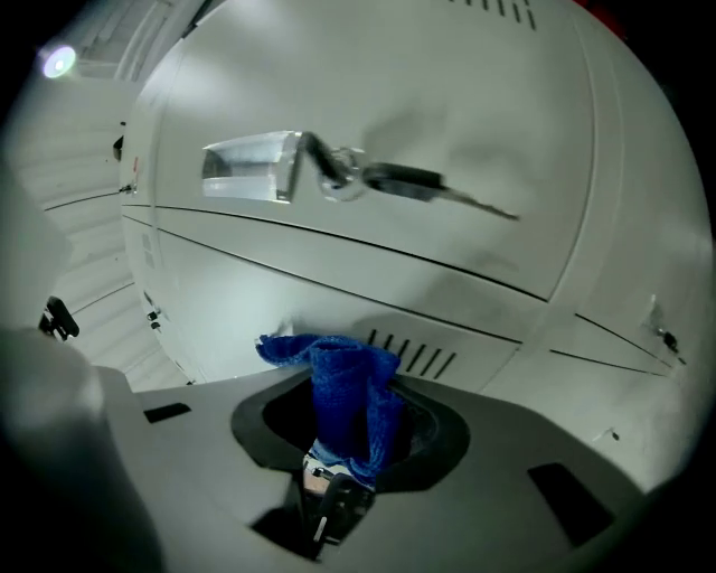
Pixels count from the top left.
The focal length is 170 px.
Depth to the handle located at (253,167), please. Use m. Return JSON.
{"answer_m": 0.085}
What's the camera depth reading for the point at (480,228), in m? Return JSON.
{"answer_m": 0.069}
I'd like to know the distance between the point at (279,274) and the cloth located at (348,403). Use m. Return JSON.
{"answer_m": 0.091}
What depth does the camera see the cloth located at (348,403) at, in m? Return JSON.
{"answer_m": 0.079}
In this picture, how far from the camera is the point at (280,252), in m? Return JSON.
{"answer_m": 0.103}
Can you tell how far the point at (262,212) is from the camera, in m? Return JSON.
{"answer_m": 0.095}
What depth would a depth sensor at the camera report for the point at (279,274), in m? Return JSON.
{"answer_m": 0.110}
